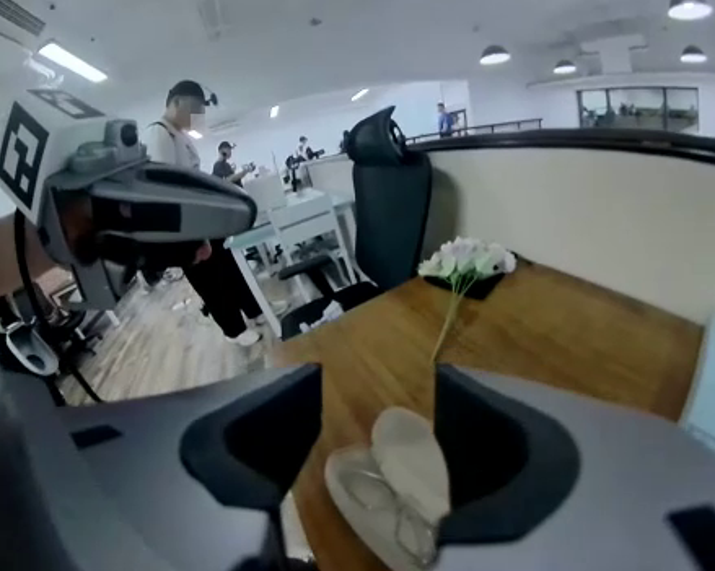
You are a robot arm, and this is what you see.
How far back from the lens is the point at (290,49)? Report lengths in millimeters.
Around 2821 millimeters
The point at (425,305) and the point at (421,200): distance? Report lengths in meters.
Around 0.286 meters
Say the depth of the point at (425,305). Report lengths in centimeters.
Around 48.9 centimeters
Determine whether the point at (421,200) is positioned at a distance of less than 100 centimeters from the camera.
Yes
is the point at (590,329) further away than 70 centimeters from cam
No
